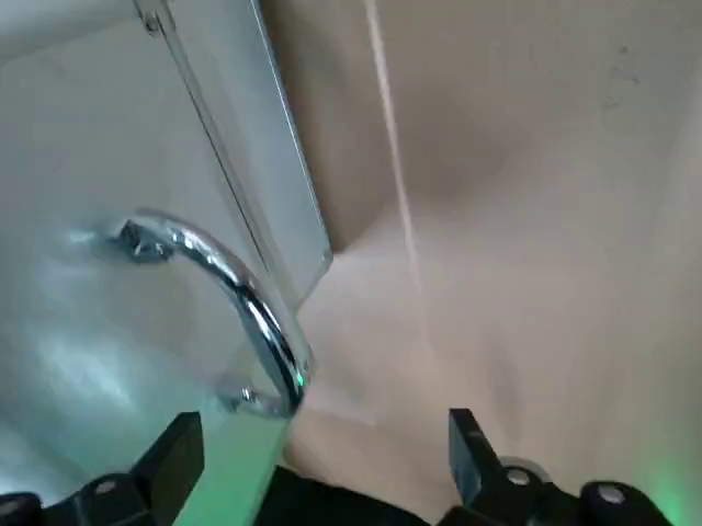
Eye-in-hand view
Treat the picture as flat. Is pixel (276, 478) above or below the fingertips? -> Below
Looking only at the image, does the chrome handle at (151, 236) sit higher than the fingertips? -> Yes
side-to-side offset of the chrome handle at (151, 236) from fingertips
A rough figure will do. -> Left: 6 cm
